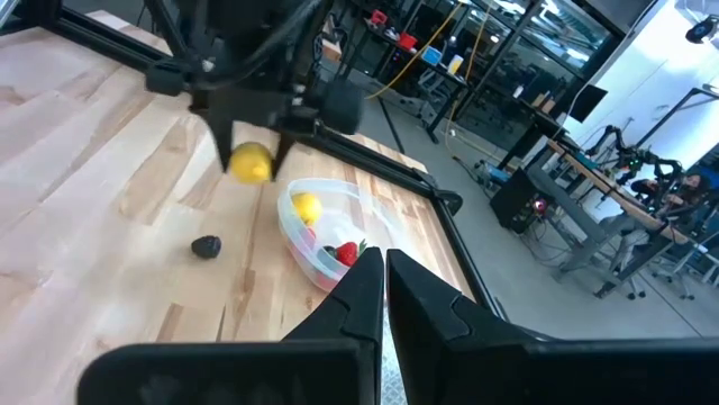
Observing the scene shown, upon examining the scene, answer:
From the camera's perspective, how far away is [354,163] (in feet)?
2.343

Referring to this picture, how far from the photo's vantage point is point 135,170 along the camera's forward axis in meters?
0.406

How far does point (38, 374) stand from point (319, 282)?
234 mm

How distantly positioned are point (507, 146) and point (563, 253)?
199.0 cm

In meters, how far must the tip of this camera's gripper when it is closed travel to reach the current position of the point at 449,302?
0.038

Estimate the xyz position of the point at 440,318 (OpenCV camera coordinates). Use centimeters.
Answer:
(1.5, 2.1, 6.6)

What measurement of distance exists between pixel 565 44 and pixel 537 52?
0.350 m

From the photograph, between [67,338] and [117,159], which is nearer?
[67,338]

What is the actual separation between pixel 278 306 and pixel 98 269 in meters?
0.156

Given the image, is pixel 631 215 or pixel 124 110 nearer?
pixel 124 110

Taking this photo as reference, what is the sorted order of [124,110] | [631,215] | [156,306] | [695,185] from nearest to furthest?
[156,306] < [124,110] < [631,215] < [695,185]

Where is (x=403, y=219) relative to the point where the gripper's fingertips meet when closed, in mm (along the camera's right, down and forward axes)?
(71, 14, 535)

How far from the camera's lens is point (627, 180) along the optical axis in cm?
327.6

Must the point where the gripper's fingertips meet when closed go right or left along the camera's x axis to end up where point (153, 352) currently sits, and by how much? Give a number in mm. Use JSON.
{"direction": "left", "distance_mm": 30}

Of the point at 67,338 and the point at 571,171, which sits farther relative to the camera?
the point at 571,171

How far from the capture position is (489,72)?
14.763 ft

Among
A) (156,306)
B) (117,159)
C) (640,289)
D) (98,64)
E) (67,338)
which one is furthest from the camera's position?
(640,289)

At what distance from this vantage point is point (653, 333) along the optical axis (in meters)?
3.357

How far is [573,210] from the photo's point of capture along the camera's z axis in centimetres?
331.1

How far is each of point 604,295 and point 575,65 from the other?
9.192ft

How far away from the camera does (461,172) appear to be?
4.191 metres

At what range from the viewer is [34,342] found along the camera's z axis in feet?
0.782

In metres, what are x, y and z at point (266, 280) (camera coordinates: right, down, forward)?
(-0.094, 0.082, 0.380)

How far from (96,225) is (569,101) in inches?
178.05

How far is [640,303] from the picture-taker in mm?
3829

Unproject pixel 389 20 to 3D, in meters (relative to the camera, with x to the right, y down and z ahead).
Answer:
(0.361, -2.034, 4.114)

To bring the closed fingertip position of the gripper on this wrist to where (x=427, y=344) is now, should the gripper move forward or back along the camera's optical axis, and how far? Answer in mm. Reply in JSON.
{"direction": "back", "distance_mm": 41}
